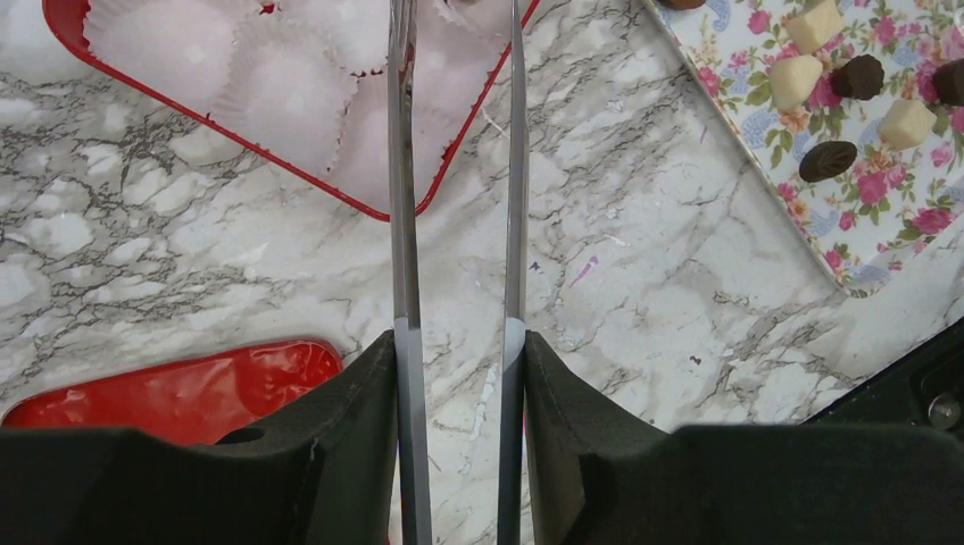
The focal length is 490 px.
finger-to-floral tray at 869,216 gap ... 35.8 centimeters
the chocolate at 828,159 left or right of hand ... right
